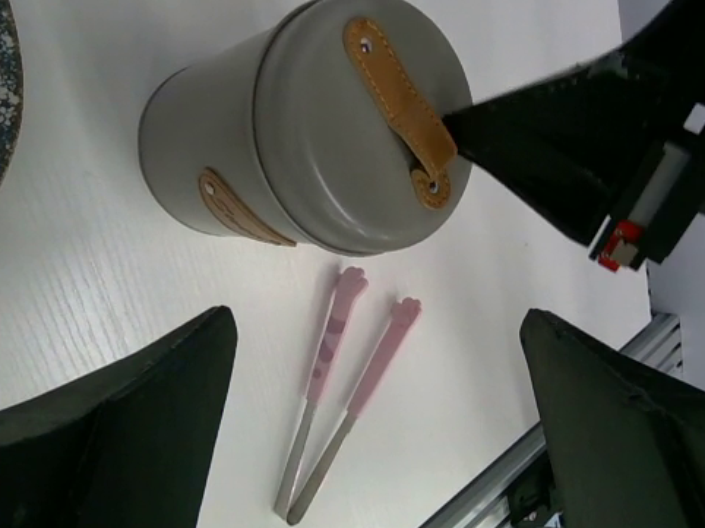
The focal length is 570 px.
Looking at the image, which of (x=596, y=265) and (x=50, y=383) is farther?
(x=596, y=265)

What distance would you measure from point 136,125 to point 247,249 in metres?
0.099

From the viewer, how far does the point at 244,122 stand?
21.6 cm

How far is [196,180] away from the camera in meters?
0.269

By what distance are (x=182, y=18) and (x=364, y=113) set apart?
0.178m

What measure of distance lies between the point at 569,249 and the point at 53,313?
489 millimetres

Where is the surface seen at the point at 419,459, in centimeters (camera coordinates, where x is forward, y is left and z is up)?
(48.2, -5.7, -16.5)

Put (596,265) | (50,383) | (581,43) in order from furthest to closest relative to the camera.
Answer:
(596,265), (581,43), (50,383)

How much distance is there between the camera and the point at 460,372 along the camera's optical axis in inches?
19.90

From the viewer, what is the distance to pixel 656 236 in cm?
17.9

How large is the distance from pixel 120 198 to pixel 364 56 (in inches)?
6.96

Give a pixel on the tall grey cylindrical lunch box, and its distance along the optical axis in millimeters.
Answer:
[214, 161], 247 millimeters

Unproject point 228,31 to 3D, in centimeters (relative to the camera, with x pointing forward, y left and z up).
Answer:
(35.0, 7.6, 14.3)

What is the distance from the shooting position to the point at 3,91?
0.269m

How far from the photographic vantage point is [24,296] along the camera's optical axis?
0.298m

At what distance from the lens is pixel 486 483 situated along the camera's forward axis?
1.777 ft

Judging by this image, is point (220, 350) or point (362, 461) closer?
point (220, 350)

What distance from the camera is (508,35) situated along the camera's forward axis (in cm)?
51.1
